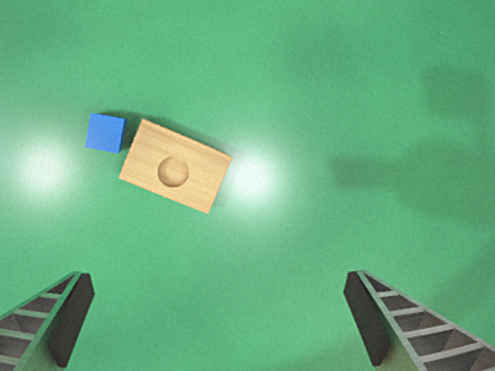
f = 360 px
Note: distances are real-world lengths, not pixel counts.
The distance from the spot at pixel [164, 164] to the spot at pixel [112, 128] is 47 mm.
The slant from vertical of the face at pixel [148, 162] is 90 deg.
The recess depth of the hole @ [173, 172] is 8 mm.
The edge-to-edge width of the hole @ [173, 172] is 23 mm.
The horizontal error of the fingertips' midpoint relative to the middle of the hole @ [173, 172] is 10 mm.
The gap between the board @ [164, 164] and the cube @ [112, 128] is 6 mm.
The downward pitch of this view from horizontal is 73 deg.
